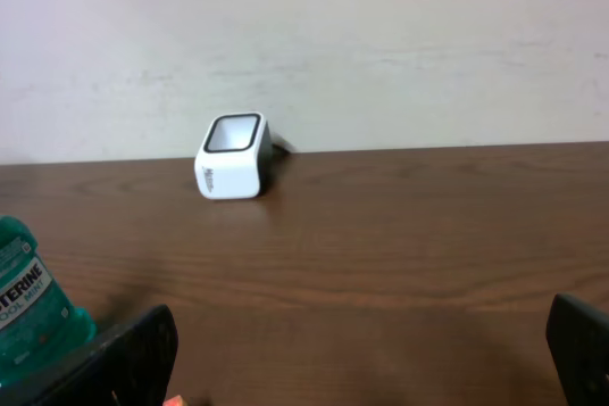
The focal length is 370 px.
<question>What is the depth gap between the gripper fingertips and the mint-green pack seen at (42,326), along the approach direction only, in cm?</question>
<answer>12.7 cm.</answer>
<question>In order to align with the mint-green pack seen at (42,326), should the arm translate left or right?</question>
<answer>Left.</answer>
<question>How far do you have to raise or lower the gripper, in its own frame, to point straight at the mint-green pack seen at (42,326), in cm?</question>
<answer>Down: 12.1 cm.</answer>
